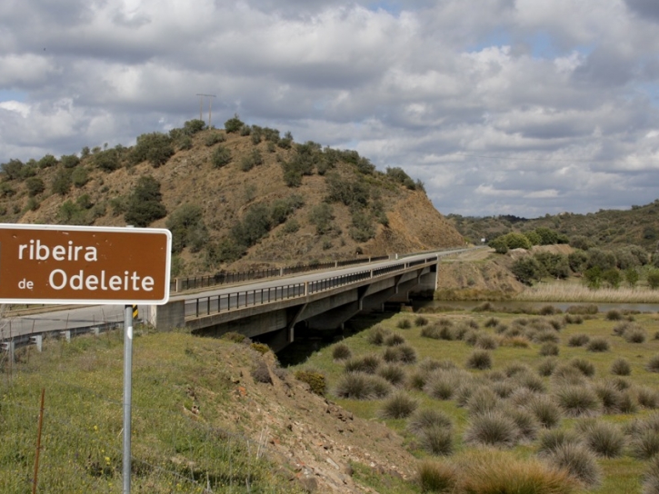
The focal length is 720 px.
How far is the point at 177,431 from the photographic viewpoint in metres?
8.75

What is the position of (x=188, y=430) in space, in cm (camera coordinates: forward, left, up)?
(896, 176, -229)

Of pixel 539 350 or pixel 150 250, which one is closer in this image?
pixel 150 250

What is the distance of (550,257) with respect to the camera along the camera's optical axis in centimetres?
7449

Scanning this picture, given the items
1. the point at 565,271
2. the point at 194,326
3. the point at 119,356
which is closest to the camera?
the point at 119,356

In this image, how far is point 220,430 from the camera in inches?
360

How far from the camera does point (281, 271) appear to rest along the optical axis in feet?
167

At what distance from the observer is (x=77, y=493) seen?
628cm

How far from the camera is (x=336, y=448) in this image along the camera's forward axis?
13.5 meters

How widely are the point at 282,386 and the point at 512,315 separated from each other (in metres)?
37.4

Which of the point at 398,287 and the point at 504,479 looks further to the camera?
the point at 398,287

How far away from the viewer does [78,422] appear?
7931mm

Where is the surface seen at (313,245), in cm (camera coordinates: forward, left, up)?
(7886, 180, 15)

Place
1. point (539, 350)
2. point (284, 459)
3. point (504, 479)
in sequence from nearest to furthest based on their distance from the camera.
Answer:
point (284, 459) < point (504, 479) < point (539, 350)

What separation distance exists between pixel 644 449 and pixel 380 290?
117 feet

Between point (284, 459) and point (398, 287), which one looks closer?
point (284, 459)

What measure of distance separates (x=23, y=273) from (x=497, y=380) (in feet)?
69.4

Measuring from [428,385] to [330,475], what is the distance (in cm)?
1359

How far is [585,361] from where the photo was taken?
2770 centimetres

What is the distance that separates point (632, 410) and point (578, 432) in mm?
4685

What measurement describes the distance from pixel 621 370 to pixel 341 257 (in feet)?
165

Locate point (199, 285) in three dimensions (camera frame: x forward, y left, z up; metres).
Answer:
(39.50, 7.14, -2.12)

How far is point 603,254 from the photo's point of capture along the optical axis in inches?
1186
